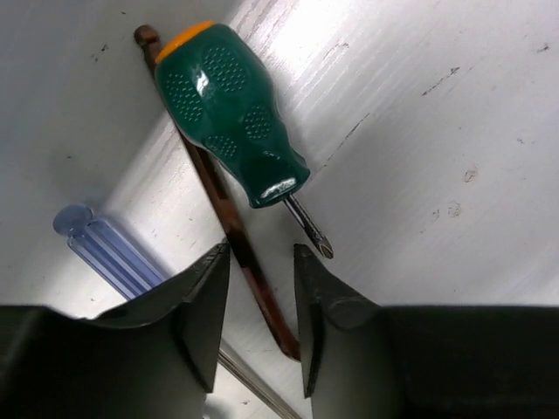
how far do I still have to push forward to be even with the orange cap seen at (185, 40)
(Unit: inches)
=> 0.7
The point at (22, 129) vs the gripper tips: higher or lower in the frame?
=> higher
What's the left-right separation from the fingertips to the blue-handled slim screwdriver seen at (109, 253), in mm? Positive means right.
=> -63
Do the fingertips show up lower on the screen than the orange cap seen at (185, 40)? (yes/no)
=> yes
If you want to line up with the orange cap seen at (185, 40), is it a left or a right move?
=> left
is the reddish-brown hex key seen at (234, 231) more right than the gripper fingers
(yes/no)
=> no
